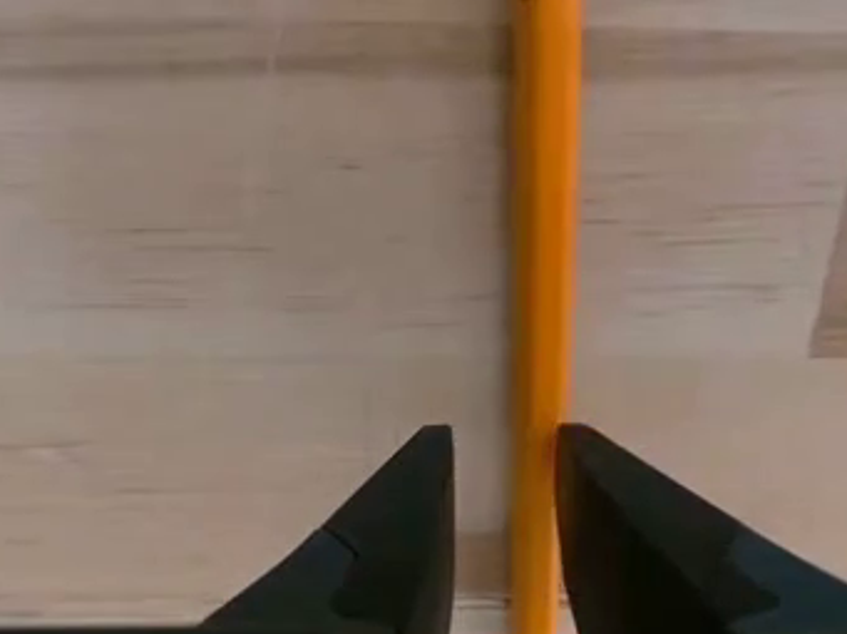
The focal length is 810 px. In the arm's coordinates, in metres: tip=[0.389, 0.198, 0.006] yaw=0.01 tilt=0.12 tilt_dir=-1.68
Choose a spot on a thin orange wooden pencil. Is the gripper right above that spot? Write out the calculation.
Thin orange wooden pencil: pixel (547, 58)
Spot straight below the gripper: (511, 420)
Offset right in the image ≈ 0.002 m
Offset up in the image ≈ 0.050 m
Image right, in the arm's axes = (cos(yaw), sin(yaw)) = (cos(0.01), sin(0.01)) = (1.000, 0.010)
Image up, in the arm's axes = (-sin(yaw), cos(yaw)) = (-0.010, 1.000)
Move = offset right · image right + offset up · image up = 0.002 · (1.000, 0.010) + 0.050 · (-0.010, 1.000) = (0.002, 0.050) m
New position = tip + move = (0.389, 0.198) + (0.002, 0.050) = (0.391, 0.248) m
Distance to move = √(0.002² + 0.050²) = 0.050 m
Lined up (within 0.02 m)? 0.050 ≥ 0.02, so no
